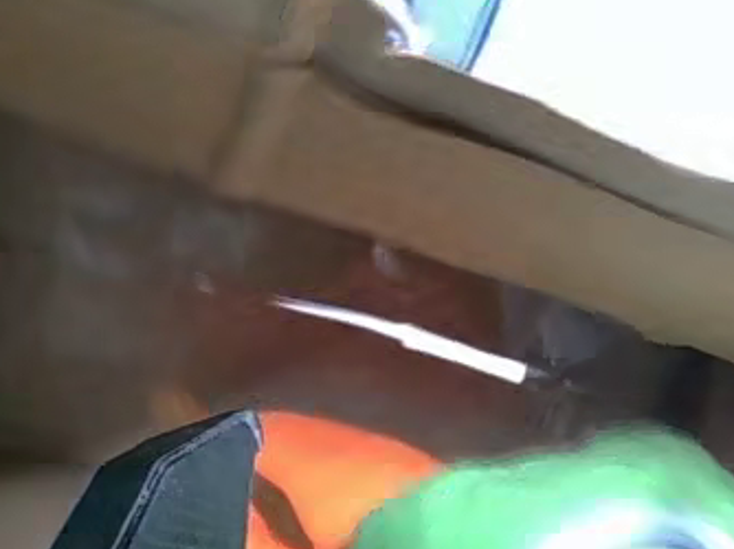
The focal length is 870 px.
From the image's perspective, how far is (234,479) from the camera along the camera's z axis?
0.333 feet

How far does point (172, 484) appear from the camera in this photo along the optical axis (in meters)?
0.09

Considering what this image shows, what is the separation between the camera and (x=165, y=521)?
0.08 m

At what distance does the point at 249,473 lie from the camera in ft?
0.35
